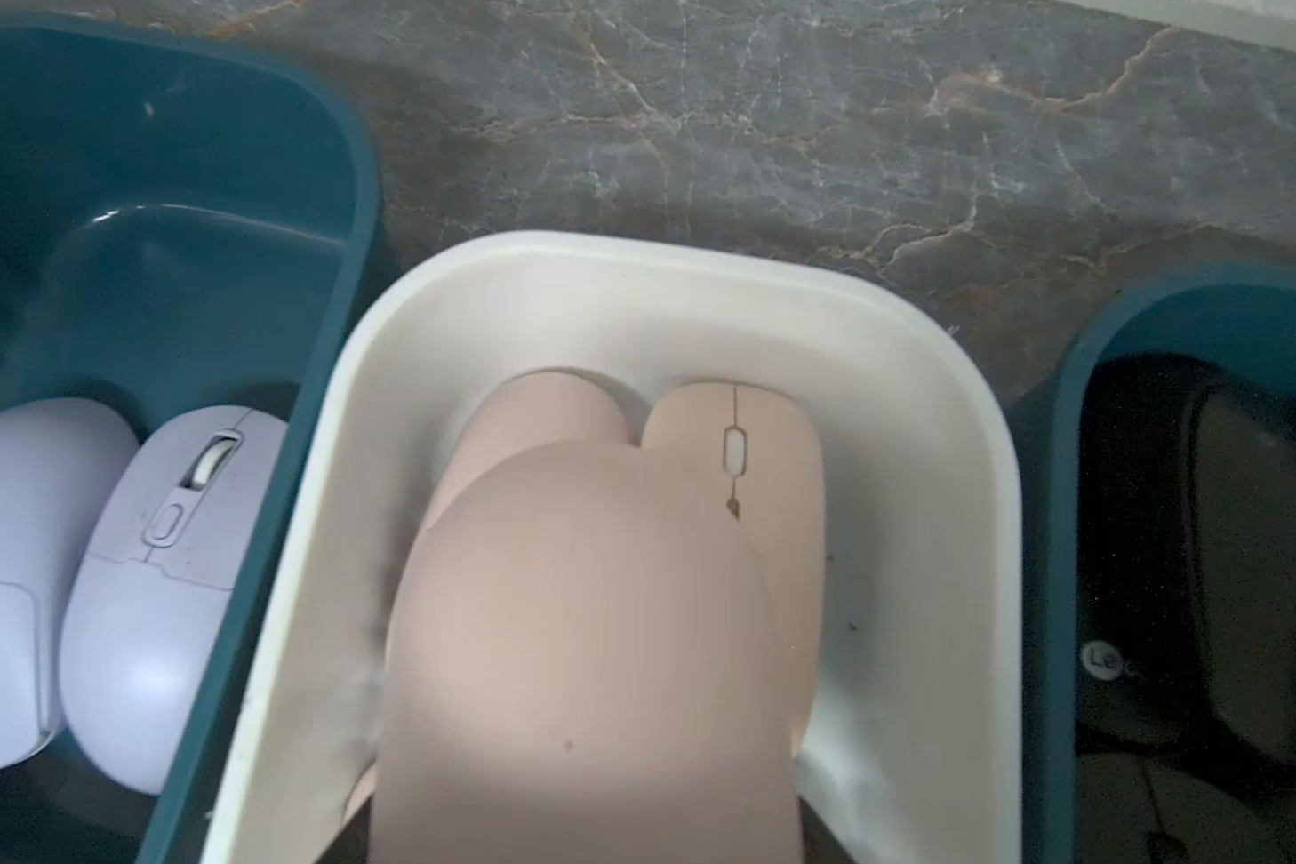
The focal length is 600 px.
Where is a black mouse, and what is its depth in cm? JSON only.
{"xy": [1209, 558], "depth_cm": 13.8}
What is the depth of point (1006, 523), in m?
0.132
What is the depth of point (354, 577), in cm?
15.5
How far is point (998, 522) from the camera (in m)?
0.132
